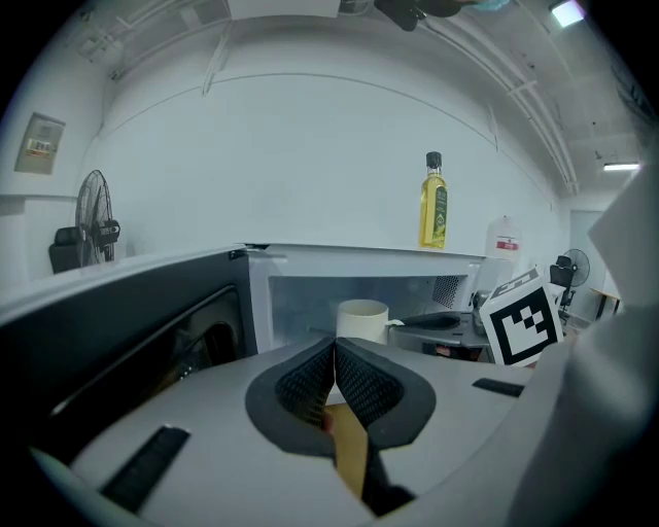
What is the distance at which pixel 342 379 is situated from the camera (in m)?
0.093

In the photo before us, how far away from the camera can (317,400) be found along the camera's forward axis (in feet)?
0.266

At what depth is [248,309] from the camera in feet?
0.379

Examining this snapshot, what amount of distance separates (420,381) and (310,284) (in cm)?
38.9

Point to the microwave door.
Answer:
[135, 329]

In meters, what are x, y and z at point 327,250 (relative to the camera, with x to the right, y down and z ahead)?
(-0.003, -0.011, 0.142)

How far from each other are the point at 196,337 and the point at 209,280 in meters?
0.029

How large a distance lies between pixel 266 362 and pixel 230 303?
45 millimetres

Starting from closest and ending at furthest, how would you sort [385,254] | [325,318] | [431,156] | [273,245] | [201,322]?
[201,322]
[273,245]
[385,254]
[431,156]
[325,318]

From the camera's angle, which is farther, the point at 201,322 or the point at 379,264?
the point at 379,264

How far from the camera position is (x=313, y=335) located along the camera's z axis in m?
0.314

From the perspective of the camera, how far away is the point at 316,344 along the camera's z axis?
0.309 feet

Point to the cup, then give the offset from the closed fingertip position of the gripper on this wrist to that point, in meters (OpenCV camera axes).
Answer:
(360, 319), offset (0.032, 0.023, 0.088)

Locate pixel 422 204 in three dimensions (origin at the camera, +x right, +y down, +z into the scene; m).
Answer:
(0.192, -0.121, 0.287)

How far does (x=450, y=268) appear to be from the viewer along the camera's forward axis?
7.06 inches

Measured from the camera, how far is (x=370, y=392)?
0.068 m

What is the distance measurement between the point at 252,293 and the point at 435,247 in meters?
0.317

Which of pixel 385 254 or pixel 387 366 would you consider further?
pixel 385 254

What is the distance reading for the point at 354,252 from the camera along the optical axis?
14.8 centimetres
